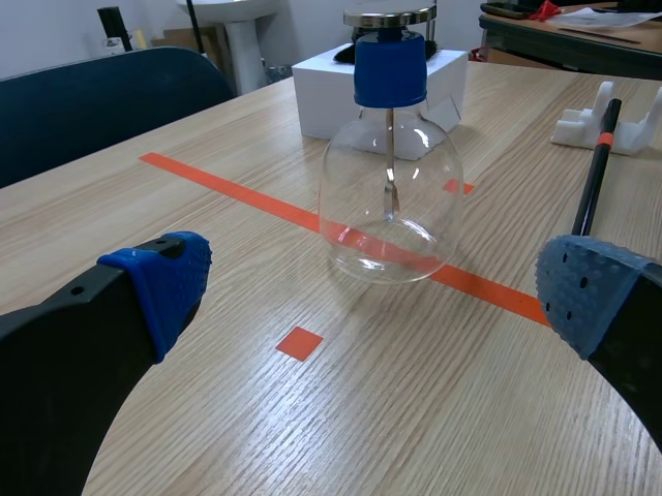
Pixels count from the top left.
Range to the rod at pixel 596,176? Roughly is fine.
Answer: It's about 32 cm away.
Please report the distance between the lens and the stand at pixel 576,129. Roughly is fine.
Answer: 40 cm or so.
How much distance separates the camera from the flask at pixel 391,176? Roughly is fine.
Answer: 22 cm or so.
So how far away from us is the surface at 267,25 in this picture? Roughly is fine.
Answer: Roughly 228 cm from the viewpoint.
